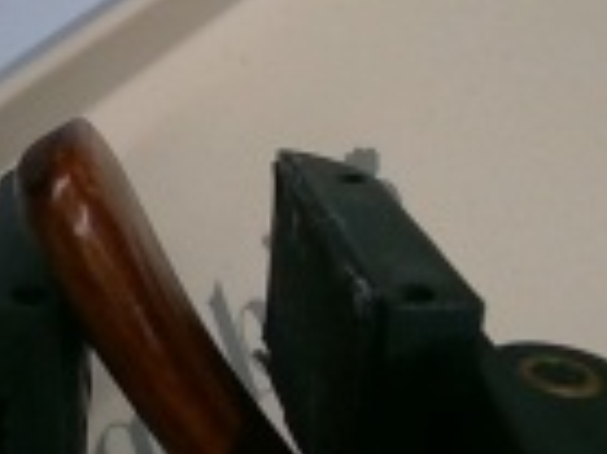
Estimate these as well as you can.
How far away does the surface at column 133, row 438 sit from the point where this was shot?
12.8 centimetres
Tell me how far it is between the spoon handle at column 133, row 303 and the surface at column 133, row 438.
5.1 centimetres
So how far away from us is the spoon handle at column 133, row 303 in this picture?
8.3 centimetres
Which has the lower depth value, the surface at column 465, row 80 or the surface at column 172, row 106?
the surface at column 172, row 106
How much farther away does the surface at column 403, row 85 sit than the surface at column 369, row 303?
8.6 centimetres
